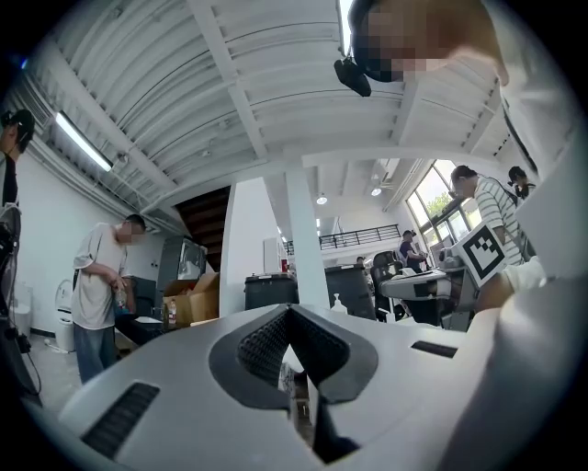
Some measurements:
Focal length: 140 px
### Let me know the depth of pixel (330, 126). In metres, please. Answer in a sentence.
The estimated depth of pixel (330, 126) from the camera is 1.510 m.

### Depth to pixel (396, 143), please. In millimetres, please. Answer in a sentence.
The distance from the camera to pixel (396, 143) is 1535 mm.

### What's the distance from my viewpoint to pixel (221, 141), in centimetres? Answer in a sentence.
Relative to the camera, pixel (221, 141) sits at a depth of 152.7 cm.

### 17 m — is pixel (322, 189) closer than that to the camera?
Yep

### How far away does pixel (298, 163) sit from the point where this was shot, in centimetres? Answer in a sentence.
Along the camera's viewing axis, pixel (298, 163) is 154.0 cm out.

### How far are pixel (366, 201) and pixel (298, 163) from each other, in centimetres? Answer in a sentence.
As the crow flies, pixel (366, 201) to pixel (298, 163) is 768.9 cm.

